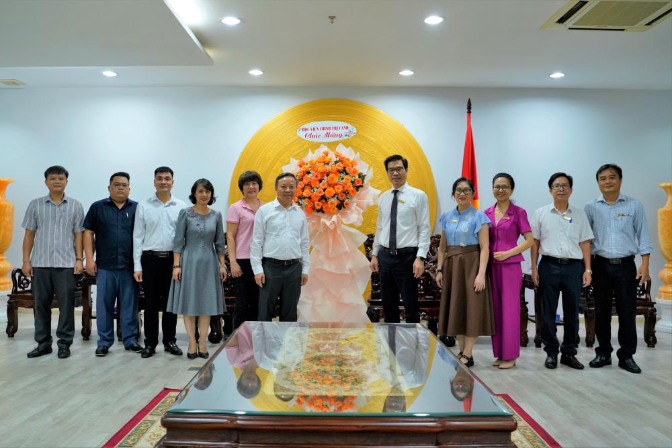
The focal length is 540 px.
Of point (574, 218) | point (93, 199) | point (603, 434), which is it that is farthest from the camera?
point (93, 199)

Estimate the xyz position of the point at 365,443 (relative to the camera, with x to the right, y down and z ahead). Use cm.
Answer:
(8, 61, 148)

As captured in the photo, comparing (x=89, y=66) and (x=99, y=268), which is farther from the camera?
(x=89, y=66)

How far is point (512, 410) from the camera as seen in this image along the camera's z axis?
10.4ft

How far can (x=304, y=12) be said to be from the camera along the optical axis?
164 inches

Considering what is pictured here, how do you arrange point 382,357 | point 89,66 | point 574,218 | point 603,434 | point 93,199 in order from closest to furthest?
point 382,357 < point 603,434 < point 574,218 < point 89,66 < point 93,199

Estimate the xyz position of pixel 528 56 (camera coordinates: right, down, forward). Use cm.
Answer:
(189, -164, 527)

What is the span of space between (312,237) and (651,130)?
4694 mm

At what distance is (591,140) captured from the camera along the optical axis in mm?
6520

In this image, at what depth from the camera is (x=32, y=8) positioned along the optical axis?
3.77 metres

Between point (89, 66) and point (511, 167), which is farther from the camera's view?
point (511, 167)

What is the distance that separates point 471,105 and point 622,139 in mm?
1915

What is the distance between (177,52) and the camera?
15.9 ft

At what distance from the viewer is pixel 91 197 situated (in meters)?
6.46

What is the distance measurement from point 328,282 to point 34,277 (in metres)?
2.42

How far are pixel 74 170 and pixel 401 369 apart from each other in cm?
573

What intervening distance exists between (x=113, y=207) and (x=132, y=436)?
2323 mm

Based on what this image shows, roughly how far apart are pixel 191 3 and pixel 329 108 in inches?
103

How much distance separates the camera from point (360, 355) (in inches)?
86.0

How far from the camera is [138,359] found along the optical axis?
4.40m

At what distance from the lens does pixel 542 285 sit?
13.9 feet

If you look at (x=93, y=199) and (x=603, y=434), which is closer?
(x=603, y=434)

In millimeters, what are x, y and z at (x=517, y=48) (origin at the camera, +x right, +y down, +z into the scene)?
(1696, -1649, 5023)
